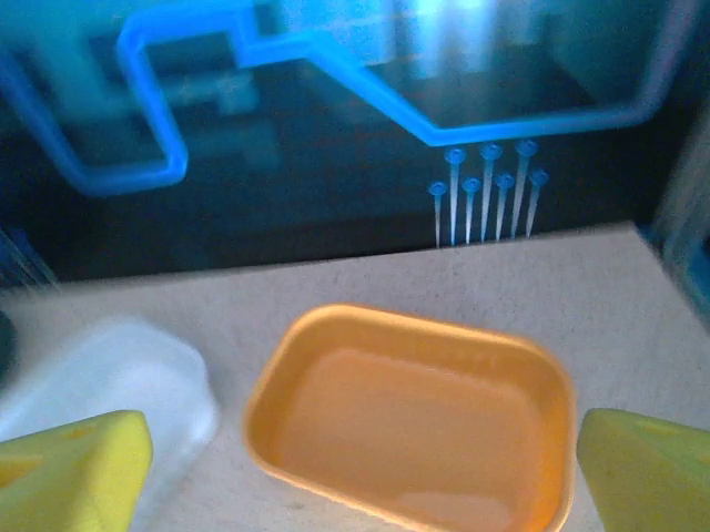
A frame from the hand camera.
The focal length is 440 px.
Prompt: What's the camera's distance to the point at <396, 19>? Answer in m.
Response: Looks like 0.363m.

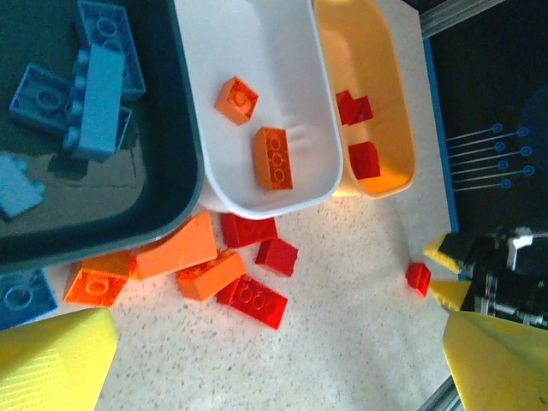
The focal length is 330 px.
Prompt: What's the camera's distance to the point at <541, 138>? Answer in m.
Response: Looks like 0.598m.

